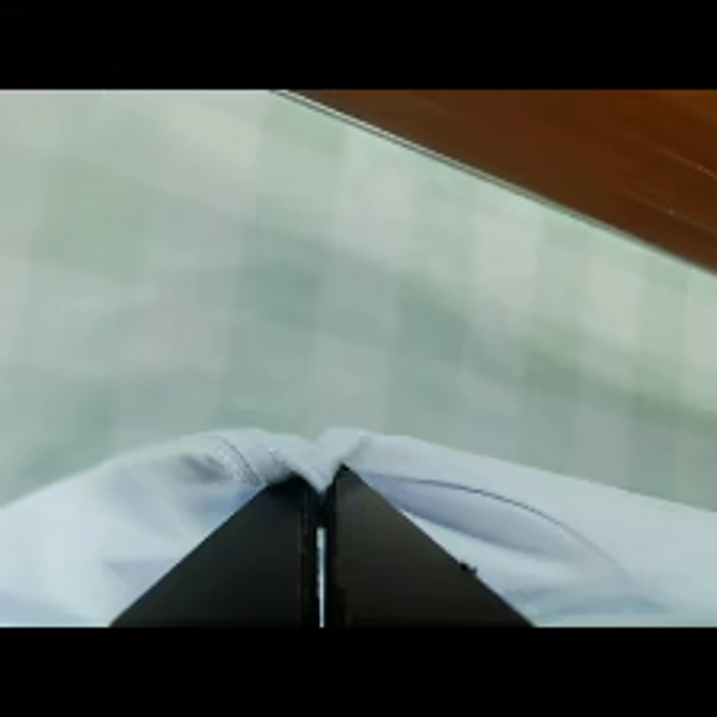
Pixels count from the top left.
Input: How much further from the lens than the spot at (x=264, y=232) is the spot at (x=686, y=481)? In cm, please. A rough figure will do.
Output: 11 cm
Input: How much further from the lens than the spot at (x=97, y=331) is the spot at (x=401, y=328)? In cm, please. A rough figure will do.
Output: 6 cm
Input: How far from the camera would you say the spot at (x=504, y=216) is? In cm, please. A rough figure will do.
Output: 37 cm
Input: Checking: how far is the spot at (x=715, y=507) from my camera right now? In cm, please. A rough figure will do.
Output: 43 cm
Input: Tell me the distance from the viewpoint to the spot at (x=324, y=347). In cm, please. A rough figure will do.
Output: 32 cm
